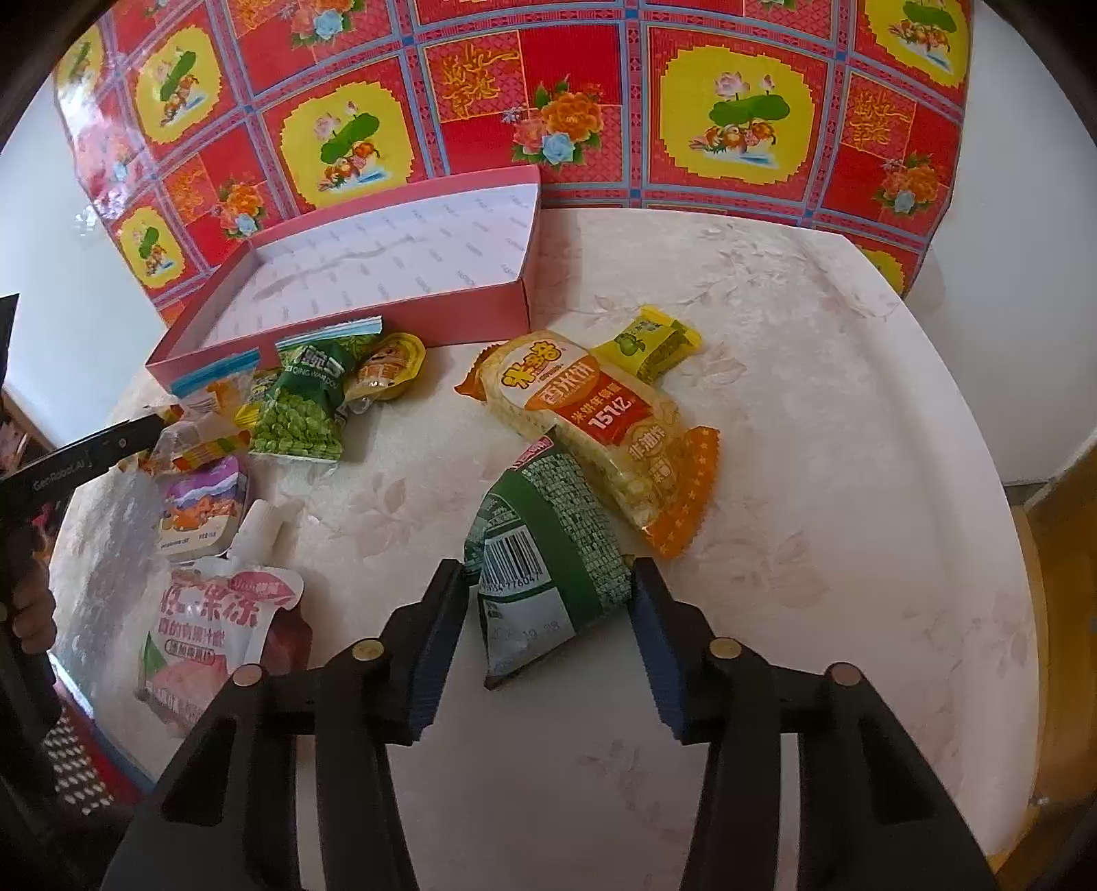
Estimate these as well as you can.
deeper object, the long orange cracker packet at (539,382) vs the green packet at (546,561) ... long orange cracker packet
